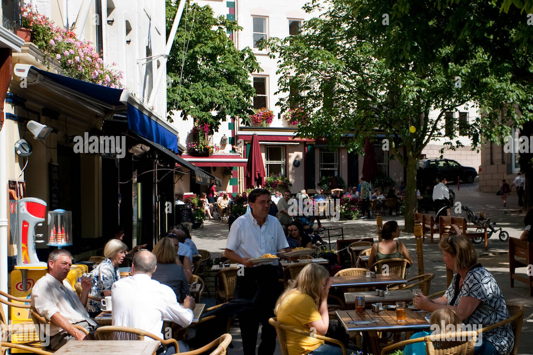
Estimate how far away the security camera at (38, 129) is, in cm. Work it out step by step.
Edge pixels: (26, 124), (50, 133)
Actual size ≈ 34.3 cm
Apparent size = sqrt((50 - 26)^2 + (133 - 124)^2) = 26 px
Focal length ≈ 620 px
Depth = focal length * actual size / apparent size = 620 * 34.3 / 26 = 817.9 cm
